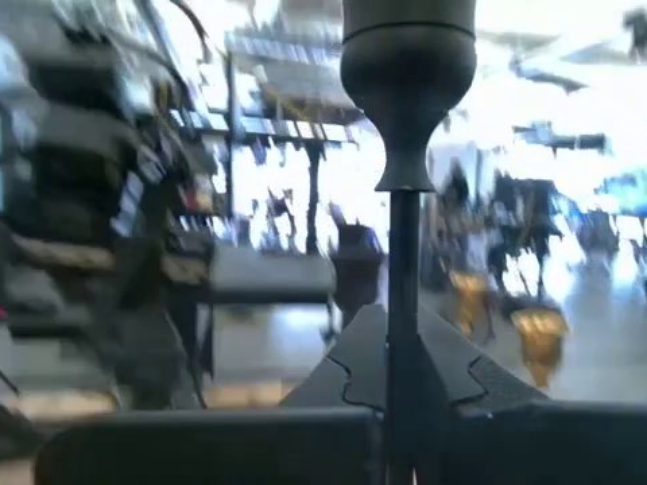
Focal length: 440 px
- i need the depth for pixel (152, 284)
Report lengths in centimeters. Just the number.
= 29.5
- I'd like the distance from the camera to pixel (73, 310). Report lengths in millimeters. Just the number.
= 974
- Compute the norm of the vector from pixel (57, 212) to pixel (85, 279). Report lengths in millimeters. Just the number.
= 47
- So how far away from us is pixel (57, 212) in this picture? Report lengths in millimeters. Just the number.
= 284
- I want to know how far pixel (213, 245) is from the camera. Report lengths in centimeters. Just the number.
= 31.7
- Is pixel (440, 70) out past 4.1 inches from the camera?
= no
